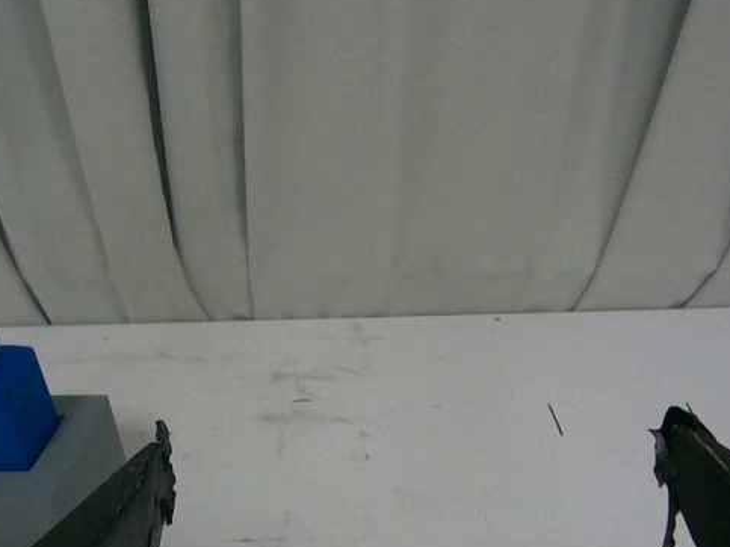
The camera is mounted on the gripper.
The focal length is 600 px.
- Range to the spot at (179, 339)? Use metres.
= 0.586
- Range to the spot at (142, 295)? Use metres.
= 0.584
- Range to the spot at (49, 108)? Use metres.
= 0.481
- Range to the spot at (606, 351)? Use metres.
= 0.577
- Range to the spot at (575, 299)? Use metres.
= 0.629
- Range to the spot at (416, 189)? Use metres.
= 0.540
